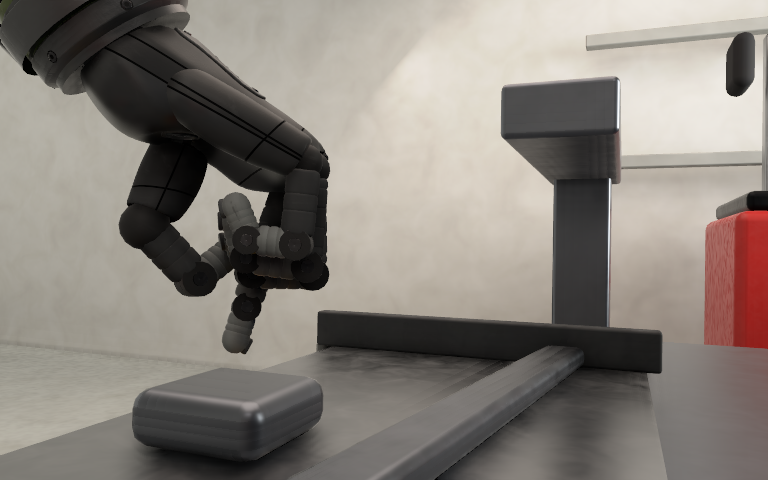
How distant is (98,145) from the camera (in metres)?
5.823

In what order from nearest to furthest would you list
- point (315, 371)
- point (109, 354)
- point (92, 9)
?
point (92, 9) < point (315, 371) < point (109, 354)

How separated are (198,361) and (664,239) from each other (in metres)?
3.872

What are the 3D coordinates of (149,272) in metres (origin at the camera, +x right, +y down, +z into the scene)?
(-2.139, 0.296, 5.573)

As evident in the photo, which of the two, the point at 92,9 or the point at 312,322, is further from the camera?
the point at 312,322

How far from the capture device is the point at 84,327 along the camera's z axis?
5.848 metres

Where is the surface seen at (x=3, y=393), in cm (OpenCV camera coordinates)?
(-263.7, 106.4, 423.5)

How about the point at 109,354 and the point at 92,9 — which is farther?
the point at 109,354

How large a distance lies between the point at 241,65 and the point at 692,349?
467.7 centimetres

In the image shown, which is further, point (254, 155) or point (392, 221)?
point (392, 221)

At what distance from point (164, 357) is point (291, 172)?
5724mm

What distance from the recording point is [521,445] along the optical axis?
0.542 meters

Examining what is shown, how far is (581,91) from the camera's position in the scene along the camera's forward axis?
2.721 feet

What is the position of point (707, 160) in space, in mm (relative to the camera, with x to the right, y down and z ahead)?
(1980, -487, 3741)

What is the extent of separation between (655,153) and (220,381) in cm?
406.5

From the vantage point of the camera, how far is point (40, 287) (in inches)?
238.87

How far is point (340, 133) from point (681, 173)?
8.196ft

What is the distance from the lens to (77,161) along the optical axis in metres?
5.917

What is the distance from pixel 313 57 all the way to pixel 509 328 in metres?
4.434

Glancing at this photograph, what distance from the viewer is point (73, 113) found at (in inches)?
234.11

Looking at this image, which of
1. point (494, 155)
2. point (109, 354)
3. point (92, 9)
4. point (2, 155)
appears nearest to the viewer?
point (92, 9)

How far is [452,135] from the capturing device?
14.951 ft

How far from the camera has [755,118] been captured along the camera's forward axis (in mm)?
3843
